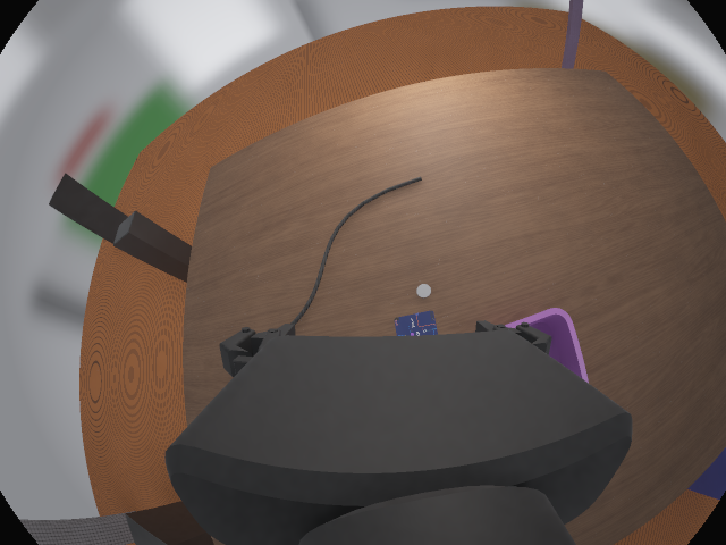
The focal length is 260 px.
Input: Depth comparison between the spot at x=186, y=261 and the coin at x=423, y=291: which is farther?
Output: spot at x=186, y=261
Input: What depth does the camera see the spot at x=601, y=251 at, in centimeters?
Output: 28.7
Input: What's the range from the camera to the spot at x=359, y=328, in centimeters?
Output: 35.9
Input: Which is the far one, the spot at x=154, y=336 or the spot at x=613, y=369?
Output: spot at x=154, y=336
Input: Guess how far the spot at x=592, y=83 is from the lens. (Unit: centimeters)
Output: 39.9
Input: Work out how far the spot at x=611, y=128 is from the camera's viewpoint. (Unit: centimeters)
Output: 34.2
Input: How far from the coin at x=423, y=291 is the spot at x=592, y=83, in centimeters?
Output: 79.9
